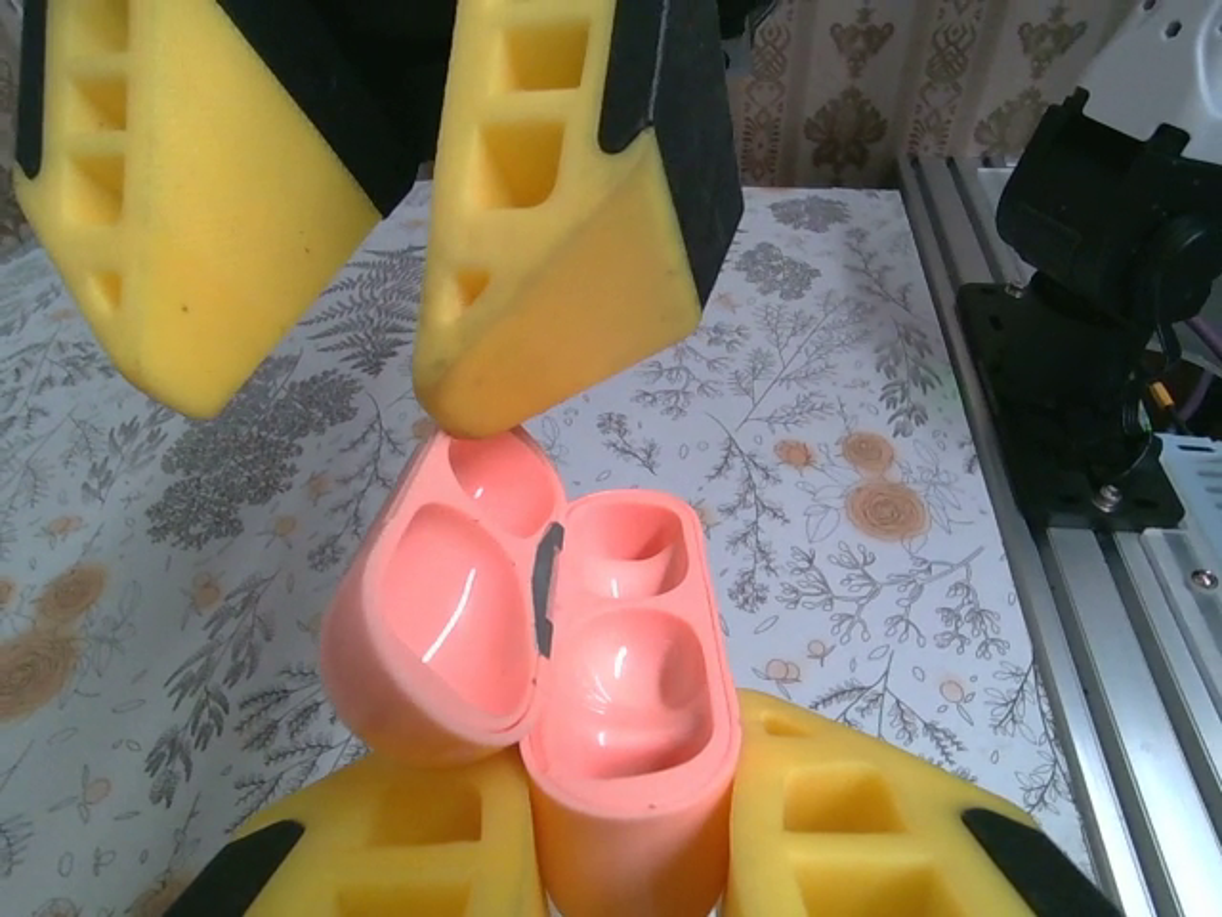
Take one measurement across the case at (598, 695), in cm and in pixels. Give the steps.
Real size ~ 3.8 cm
Opposite edges: (350, 571), (736, 764)
Size in pixels = sqrt((736 - 350)**2 + (764 - 571)**2) = 432 px
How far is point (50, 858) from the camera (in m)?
0.267
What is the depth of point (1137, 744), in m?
0.280
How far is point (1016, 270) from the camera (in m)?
0.512
